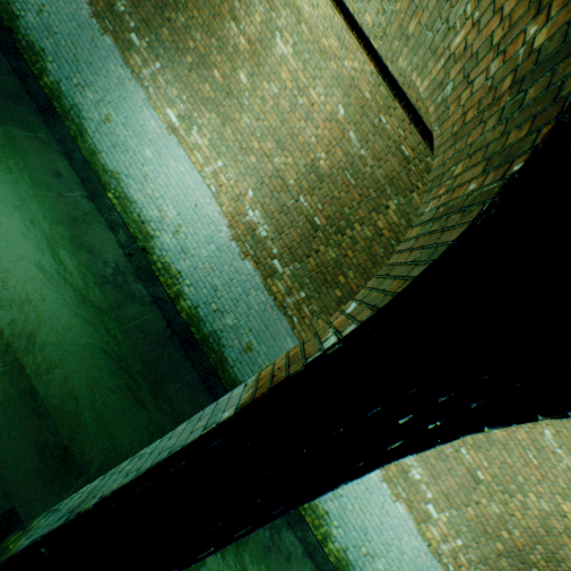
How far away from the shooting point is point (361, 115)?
16.0 feet

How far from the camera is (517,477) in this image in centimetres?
609

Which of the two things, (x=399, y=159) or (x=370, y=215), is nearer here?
(x=399, y=159)

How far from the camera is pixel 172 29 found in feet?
20.4

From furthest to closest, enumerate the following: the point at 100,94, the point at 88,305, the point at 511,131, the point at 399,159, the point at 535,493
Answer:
1. the point at 100,94
2. the point at 535,493
3. the point at 88,305
4. the point at 399,159
5. the point at 511,131

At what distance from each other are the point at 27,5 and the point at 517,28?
8.70 metres

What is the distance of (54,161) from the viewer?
6.08 metres

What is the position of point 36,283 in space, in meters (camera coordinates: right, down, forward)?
(-3.18, -0.04, 4.50)

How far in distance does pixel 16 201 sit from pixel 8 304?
2.02m

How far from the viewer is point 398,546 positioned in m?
6.74

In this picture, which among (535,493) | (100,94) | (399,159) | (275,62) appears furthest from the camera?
(100,94)

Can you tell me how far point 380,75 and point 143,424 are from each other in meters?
5.24

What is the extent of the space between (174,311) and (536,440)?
5.97m

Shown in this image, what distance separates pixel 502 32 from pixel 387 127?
2568mm

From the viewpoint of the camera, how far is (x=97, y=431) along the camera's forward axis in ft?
13.6

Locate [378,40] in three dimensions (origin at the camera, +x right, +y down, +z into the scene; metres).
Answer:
(0.96, -2.55, 3.61)

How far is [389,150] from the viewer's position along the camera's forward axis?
481 centimetres

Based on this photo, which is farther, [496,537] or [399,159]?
[496,537]

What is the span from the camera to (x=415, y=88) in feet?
11.0

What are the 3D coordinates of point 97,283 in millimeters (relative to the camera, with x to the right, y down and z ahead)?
(-2960, -57, 5587)

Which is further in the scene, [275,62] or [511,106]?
[275,62]

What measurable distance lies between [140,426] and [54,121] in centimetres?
565

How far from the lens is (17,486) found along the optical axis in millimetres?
2715
